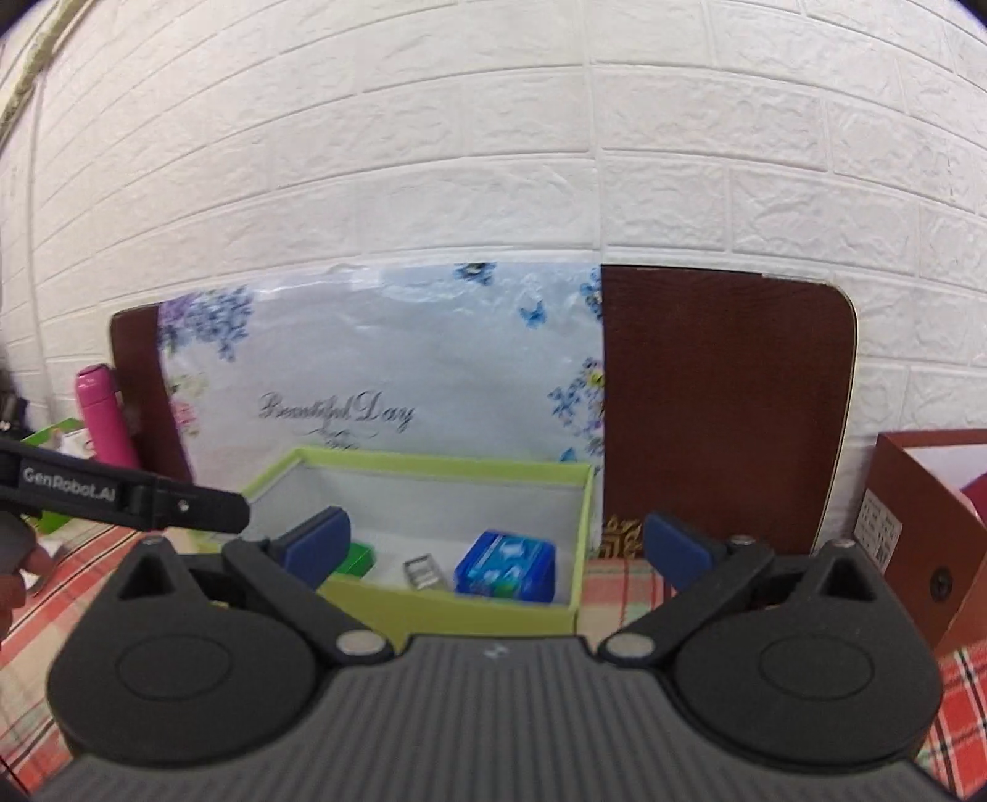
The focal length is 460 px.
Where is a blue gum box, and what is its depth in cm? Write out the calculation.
Position in the image: (506, 571)
Endpoints: (461, 561), (556, 572)
Size in the image = √((556 - 461)² + (572 - 561)²) = 96 px
True size ≈ 6.6 cm
Depth = focal length × true size / size in the image = 460 × 6.6 / 96 = 31.6 cm
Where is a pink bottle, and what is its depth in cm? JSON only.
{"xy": [105, 420], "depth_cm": 44.7}
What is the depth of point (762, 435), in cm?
32.0
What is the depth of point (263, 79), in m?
0.339
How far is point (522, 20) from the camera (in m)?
0.281
